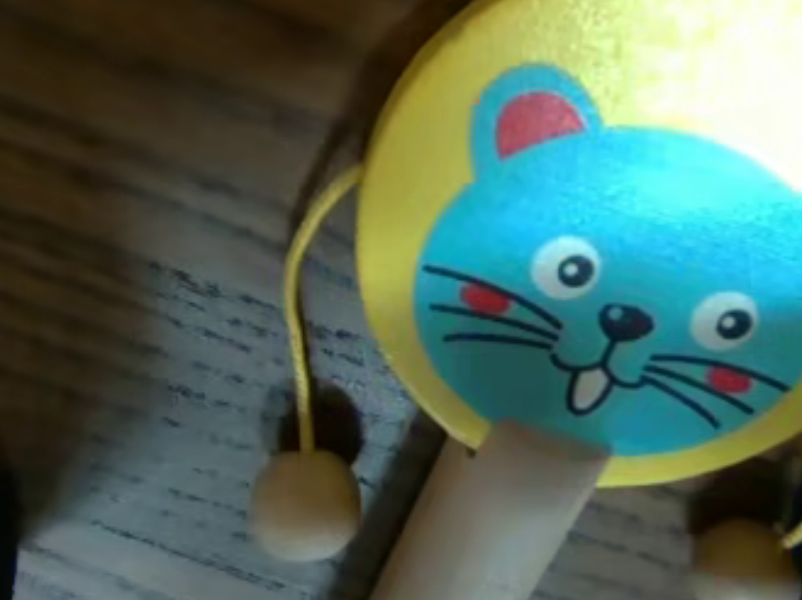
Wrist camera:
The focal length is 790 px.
In its own frame, the gripper should go toward the wooden handle at [503, 498] by 1.1 cm right and 1.4 cm up.
